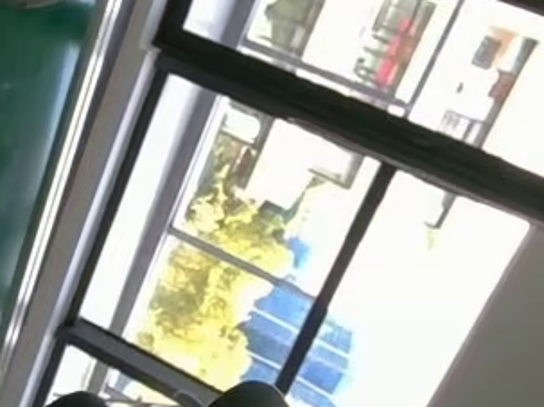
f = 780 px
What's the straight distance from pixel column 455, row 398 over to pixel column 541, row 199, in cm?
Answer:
81.1 cm.
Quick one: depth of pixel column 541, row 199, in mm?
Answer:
3043 mm.
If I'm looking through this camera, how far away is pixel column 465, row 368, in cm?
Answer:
315.9 cm.
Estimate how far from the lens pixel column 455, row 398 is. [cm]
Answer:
318.4 cm.
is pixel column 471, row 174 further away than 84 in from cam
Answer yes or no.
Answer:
Yes.
